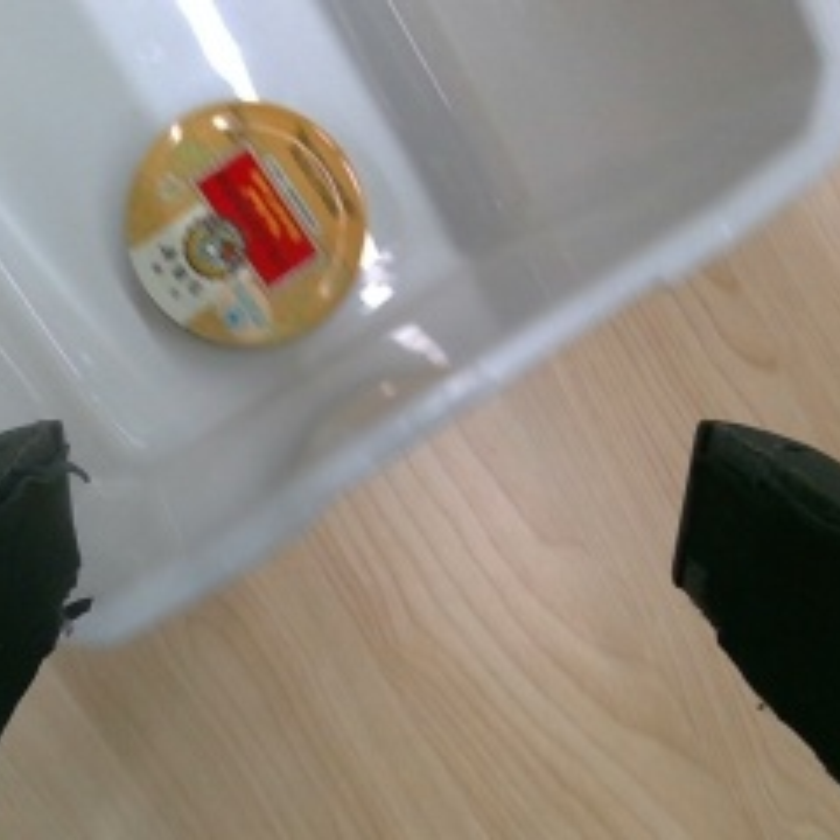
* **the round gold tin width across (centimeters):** 7
